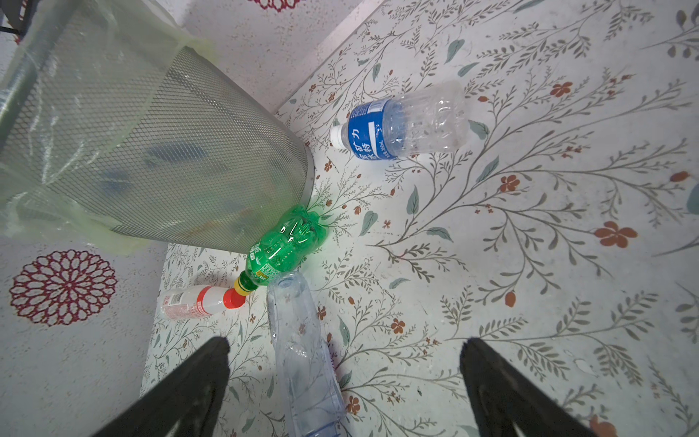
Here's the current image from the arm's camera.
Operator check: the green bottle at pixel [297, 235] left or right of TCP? left
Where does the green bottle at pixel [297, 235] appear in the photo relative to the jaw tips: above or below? above
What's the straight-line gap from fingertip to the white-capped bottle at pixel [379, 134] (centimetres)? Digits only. 21.7
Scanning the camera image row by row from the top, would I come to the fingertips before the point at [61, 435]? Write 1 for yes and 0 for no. 1
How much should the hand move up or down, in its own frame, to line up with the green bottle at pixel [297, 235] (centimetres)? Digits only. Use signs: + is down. 7.4
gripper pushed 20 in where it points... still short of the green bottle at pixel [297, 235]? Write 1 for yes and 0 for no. 0
